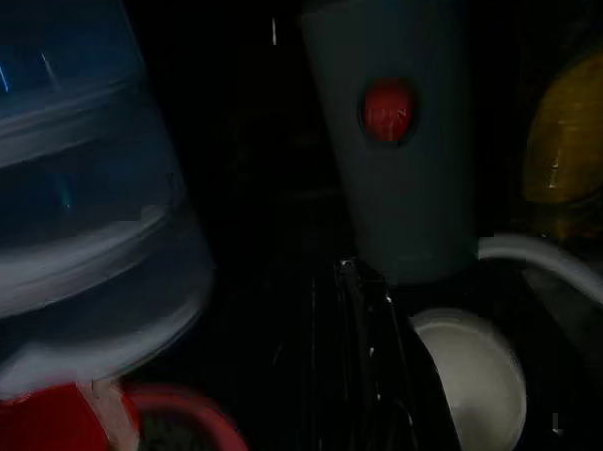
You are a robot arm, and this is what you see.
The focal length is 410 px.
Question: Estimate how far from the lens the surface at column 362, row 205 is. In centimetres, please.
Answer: I'd estimate 34.6 cm.

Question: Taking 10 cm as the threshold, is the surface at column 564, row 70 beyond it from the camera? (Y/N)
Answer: Y

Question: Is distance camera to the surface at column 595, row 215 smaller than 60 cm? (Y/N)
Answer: Y

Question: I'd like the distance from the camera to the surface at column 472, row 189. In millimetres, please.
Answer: Close to 342 mm.

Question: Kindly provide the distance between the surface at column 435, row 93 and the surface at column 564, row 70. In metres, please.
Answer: About 0.140 m, straight-line.

